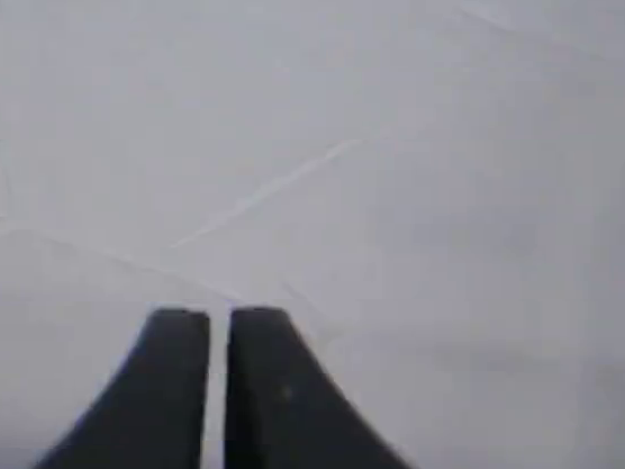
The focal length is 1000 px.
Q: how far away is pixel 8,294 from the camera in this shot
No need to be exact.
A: 706 mm
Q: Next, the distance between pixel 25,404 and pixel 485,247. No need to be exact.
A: 347 mm
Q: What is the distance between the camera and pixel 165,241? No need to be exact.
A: 694 mm
